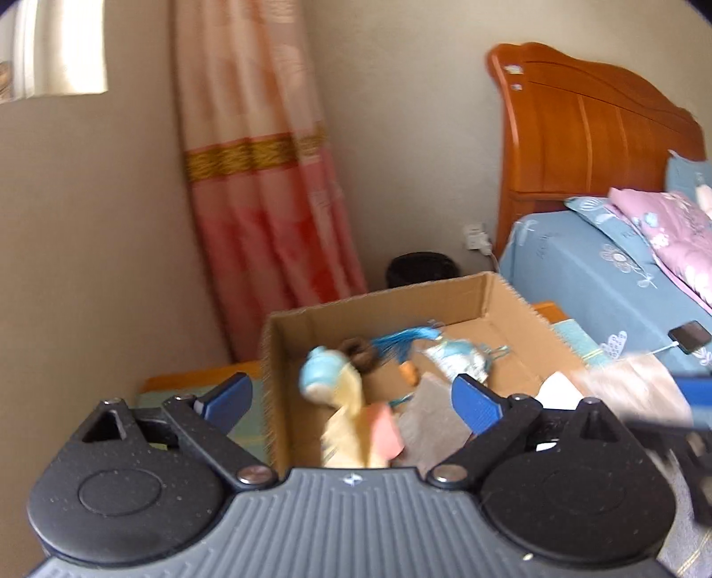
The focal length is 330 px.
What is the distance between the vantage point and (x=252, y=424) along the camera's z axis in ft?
0.959

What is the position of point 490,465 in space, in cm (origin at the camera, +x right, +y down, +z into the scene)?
(3.0, 3.6, 6.1)

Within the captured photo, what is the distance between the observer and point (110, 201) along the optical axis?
0.317 metres

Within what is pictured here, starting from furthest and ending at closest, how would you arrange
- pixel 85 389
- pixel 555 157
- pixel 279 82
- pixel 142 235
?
1. pixel 555 157
2. pixel 279 82
3. pixel 142 235
4. pixel 85 389

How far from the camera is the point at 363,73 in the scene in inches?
33.70

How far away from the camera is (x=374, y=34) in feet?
2.584

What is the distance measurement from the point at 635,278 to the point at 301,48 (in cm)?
97.9

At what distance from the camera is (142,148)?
0.398 m

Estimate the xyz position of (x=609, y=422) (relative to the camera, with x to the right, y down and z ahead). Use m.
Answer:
(0.073, 0.035, 0.068)

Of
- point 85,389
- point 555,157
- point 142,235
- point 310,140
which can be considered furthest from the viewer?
point 555,157

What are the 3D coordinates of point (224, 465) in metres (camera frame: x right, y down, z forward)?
(-0.028, 0.037, 0.063)

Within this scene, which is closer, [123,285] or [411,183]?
[123,285]

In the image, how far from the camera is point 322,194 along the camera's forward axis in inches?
27.91

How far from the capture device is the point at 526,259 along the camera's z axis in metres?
0.943

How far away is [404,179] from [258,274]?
632mm

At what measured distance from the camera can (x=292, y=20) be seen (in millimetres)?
504

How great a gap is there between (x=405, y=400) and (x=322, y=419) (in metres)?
0.076

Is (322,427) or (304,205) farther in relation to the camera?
(304,205)

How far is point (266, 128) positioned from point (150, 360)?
46.5 centimetres

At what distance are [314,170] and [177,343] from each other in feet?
1.439

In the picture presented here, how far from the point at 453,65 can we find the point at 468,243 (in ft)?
2.200

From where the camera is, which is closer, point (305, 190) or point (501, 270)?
point (305, 190)

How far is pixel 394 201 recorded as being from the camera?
1095 mm
